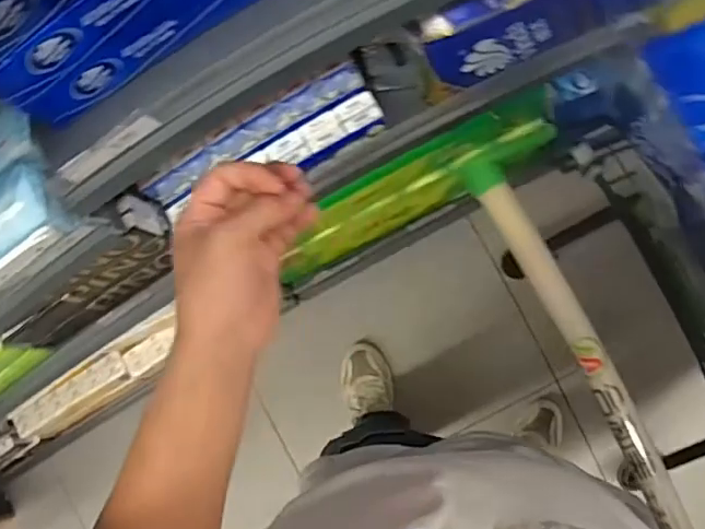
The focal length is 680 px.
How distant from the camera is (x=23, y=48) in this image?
1.599ft

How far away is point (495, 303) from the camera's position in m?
1.409

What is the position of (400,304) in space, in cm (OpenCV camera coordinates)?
(10.4, 8.7, 145.6)

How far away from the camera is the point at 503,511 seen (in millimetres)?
348

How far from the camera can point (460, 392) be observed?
142.3 cm

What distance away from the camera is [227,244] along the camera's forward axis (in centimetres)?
37.1

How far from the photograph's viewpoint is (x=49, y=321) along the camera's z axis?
96.5 cm

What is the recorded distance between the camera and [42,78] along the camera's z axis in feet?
1.744

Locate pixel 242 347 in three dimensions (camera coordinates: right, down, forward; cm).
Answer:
(-6.3, 4.7, 38.2)

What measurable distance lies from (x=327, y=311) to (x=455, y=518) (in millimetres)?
1141

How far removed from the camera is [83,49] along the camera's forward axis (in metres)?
0.532

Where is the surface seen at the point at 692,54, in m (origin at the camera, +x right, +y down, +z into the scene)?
(0.201, -0.137, 0.358)

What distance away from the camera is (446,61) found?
2.611 feet
